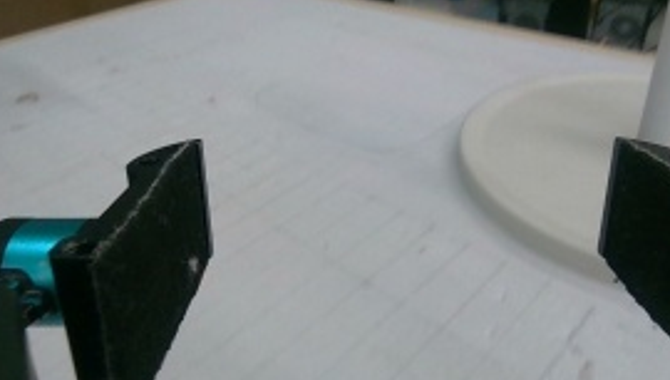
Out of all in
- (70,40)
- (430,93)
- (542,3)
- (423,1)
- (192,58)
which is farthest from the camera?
(423,1)

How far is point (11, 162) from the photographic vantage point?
1.132 ft

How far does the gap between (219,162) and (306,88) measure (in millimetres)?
112

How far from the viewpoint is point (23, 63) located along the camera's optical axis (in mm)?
505

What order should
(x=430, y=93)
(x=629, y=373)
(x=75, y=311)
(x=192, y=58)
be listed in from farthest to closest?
(x=192, y=58) → (x=430, y=93) → (x=629, y=373) → (x=75, y=311)

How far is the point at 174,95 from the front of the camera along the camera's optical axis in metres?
0.413

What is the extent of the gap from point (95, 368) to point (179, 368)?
145mm

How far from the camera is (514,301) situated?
218 millimetres

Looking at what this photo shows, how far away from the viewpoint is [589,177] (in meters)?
0.264

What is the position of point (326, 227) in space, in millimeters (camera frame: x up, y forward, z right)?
(-18, 267, -4)

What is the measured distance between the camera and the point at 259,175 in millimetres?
310

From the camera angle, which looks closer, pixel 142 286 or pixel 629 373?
pixel 142 286

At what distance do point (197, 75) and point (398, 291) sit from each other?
0.293 m

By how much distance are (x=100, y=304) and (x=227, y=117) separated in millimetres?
320

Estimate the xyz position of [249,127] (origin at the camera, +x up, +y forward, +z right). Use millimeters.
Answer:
(42, 359, -57)

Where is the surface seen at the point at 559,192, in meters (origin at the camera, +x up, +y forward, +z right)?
(-0.001, 0.255, 0.107)

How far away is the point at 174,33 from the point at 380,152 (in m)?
0.325

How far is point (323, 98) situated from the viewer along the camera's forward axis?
39.0 cm

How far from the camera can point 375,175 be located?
11.83 inches

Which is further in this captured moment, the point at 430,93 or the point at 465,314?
the point at 430,93

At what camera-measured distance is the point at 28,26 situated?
1756 mm

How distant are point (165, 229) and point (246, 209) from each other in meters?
0.201

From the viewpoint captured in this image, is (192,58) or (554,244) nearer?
(554,244)
